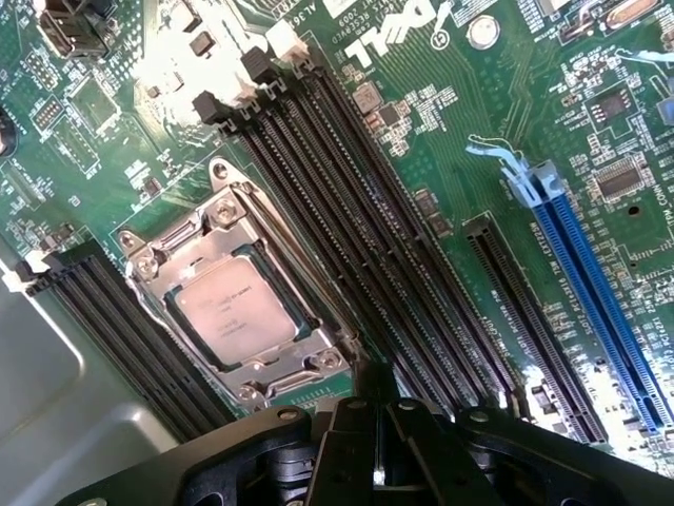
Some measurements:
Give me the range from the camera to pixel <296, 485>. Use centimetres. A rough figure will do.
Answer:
Approximately 10 cm
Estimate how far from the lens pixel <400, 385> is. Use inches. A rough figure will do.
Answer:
Approximately 6 in
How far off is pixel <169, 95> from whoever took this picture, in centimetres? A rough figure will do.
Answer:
Approximately 14 cm
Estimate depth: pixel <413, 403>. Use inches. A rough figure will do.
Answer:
Approximately 4 in
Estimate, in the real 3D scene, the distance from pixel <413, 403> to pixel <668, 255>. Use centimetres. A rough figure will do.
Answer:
Approximately 9 cm
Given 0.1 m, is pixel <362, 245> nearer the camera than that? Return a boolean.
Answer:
False
